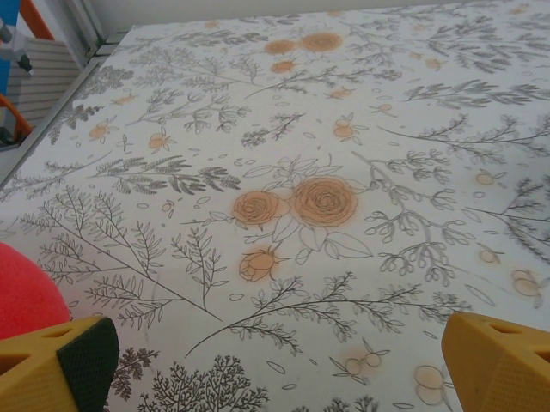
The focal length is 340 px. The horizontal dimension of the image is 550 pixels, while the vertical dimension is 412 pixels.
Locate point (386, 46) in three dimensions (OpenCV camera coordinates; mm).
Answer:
(107, -148, 312)

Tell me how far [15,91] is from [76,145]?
0.523 ft

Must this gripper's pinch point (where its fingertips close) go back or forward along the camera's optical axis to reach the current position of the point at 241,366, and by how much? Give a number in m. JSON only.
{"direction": "forward", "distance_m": 0.057}

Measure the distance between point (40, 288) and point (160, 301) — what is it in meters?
0.06

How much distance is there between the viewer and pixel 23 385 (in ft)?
0.20

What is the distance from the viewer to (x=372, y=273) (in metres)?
0.17

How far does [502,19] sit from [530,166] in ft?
0.67

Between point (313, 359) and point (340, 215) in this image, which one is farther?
point (340, 215)

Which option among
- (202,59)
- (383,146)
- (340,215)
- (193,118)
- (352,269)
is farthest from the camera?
(202,59)

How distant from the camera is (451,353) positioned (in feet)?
0.29

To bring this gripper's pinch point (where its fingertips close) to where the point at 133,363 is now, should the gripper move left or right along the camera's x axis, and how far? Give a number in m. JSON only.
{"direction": "left", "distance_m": 0.066}

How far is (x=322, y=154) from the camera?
0.756 ft

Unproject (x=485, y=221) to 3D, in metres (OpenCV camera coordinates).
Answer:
(0.117, 0.009, 0.184)

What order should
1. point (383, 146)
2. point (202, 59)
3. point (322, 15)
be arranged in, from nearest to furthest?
point (383, 146) → point (202, 59) → point (322, 15)

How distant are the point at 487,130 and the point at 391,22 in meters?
0.18

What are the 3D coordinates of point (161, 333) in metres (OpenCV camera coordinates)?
(-0.054, 0.062, 0.163)

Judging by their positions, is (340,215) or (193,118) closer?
(340,215)

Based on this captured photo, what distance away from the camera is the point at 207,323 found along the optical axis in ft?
0.54

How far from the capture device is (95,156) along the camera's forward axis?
255 millimetres

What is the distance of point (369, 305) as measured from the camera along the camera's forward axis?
0.16 metres

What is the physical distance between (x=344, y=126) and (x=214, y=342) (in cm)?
17.0

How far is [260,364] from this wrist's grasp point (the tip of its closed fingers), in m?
0.07

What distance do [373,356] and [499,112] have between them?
0.20 metres

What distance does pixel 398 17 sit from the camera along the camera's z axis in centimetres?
34.6

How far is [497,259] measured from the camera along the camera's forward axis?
0.17m

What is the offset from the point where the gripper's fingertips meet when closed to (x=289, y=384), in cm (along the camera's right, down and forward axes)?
(0.6, 4.1, 5.0)

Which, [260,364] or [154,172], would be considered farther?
[154,172]
